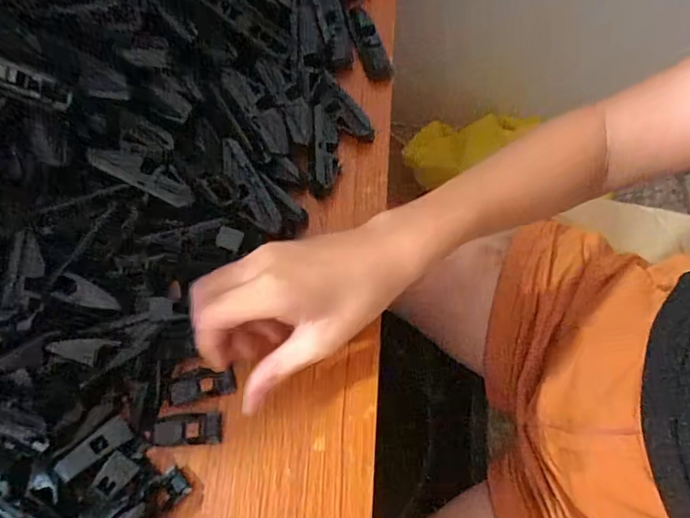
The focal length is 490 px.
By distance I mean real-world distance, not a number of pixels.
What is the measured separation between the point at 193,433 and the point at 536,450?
33.2cm

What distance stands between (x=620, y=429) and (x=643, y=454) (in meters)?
0.023

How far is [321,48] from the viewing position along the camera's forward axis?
0.380m

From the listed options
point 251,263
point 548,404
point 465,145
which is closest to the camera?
point 251,263

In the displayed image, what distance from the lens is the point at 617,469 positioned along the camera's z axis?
392 mm

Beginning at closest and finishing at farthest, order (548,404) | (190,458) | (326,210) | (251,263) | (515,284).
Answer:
(251,263), (190,458), (326,210), (548,404), (515,284)

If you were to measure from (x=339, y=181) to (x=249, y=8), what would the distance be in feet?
0.455

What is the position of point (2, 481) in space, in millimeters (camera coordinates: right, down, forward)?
(-191, 124, 275)

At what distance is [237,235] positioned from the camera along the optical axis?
327 mm

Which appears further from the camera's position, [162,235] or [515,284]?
[515,284]

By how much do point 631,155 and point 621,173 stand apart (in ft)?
0.055

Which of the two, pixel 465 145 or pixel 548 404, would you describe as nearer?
pixel 548 404

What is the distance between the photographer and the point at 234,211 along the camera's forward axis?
322 millimetres

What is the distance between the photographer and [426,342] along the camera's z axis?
1.913ft

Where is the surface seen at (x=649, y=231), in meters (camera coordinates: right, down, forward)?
(0.418, -0.038, 0.670)

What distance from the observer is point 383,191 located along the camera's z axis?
374mm

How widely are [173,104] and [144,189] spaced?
6.3 cm

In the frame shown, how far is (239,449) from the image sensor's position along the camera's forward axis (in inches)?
11.79

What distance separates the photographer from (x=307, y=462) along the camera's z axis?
0.299 meters

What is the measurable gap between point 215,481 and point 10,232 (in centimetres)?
19.6

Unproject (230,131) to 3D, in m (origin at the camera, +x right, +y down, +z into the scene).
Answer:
(-0.079, -0.088, 0.338)

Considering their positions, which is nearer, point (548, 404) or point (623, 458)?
point (623, 458)

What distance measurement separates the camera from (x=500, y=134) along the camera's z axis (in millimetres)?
931
